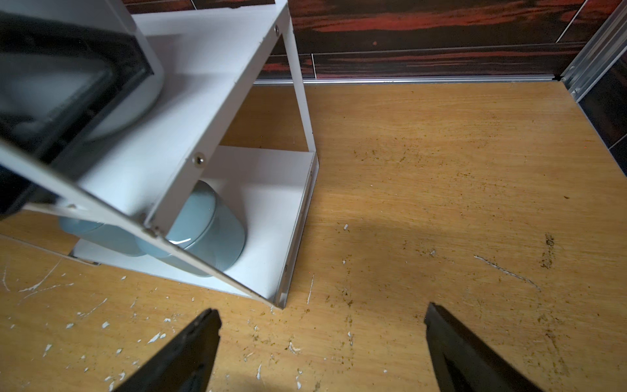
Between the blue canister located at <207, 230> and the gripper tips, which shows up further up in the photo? the blue canister located at <207, 230>
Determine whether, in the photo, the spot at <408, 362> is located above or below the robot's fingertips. below
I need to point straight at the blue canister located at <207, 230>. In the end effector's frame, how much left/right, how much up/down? 0.101 metres left; 0.028 metres down
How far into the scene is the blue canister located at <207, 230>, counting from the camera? around 0.198 metres
